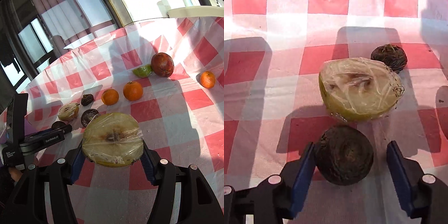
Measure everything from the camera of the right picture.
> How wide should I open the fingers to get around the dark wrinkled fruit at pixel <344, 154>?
37 millimetres
